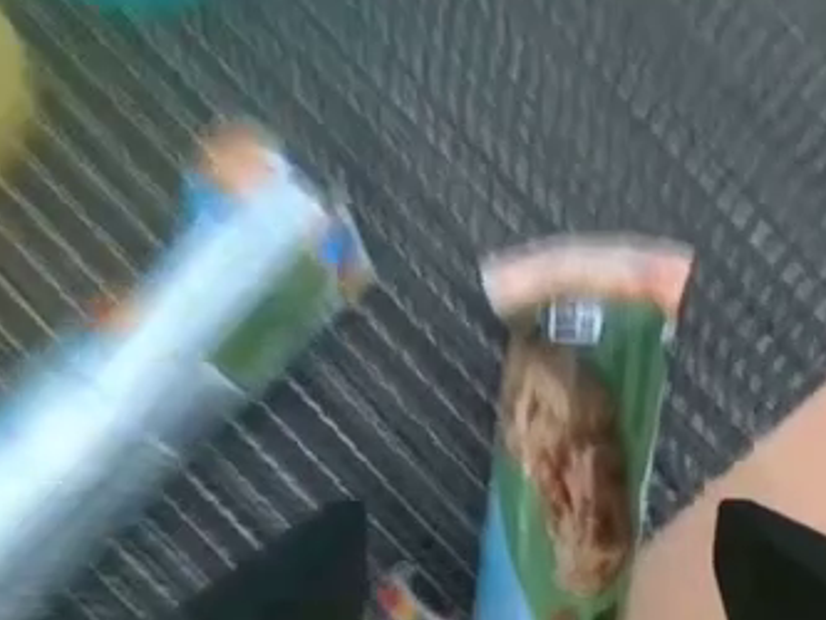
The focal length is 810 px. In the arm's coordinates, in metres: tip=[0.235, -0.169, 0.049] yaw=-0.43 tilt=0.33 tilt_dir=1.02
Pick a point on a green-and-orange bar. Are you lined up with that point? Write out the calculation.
Green-and-orange bar: at (569, 524)
Going straight down, the gripper lands at: (497, 494)
Offset right in the picture ≈ 0.015 m
Offset up in the picture ≈ -0.005 m
Picture right, in the arm's axes = (cos(yaw), sin(yaw)) = (cos(-0.43), sin(-0.43)) = (0.909, -0.417)
Picture up, in the arm's axes = (-sin(yaw), cos(yaw)) = (0.417, 0.909)
Move = offset right × picture right + offset up × picture up = 0.015 × (0.909, -0.417) + (-0.005) × (0.417, 0.909) = (0.012, -0.011) m
Goal = tip + move = (0.235, -0.169) + (0.012, -0.011) = (0.247, -0.180) m
Length of the move = √(0.012² + (-0.011)²) = 0.016 m
Lined up (within 0.02 m)? 0.016 < 0.02, so yes
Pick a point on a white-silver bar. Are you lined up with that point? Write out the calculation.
White-silver bar: at (88, 472)
Going straight down, the gripper lands at: (497, 494)
Offset right in the picture ≈ -0.079 m
Offset up in the picture ≈ 0.004 m
Picture right, in the arm's axes = (cos(yaw), sin(yaw)) = (cos(-0.43), sin(-0.43)) = (0.909, -0.417)
Picture up, in the arm's axes = (-sin(yaw), cos(yaw)) = (0.417, 0.909)
Move = offset right × picture right + offset up × picture up = -0.079 × (0.909, -0.417) + 0.004 × (0.417, 0.909) = (-0.070, 0.037) m
Goal = tip + move = (0.235, -0.169) + (-0.070, 0.037) = (0.165, -0.132) m
Length of the move = √((-0.070)² + 0.037²) = 0.079 m
Lined up (within 0.02 m)? 0.079 ≥ 0.02, so no
